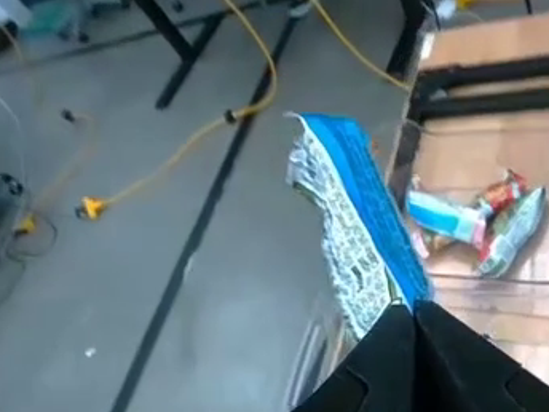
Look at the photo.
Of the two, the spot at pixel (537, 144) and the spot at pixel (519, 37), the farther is the spot at pixel (519, 37).
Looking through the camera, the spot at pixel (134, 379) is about 1.98 m away.
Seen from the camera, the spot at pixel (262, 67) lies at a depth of 2.86 m.
